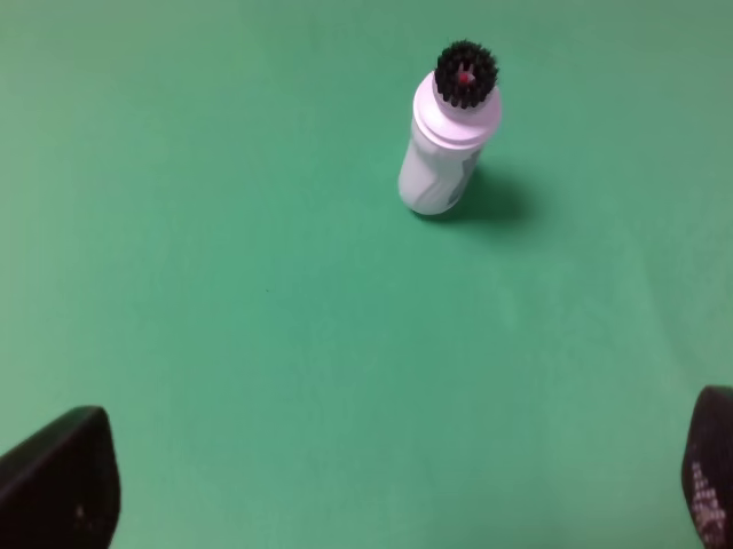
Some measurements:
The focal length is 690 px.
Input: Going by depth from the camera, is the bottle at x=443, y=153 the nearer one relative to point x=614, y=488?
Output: yes
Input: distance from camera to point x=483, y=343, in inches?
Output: 16.5 inches
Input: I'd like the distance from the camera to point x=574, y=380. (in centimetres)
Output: 41.6 centimetres
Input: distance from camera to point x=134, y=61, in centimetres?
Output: 44.6 centimetres
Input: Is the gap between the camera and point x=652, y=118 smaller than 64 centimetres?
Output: yes
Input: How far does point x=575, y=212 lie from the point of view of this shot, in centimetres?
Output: 43.6 centimetres
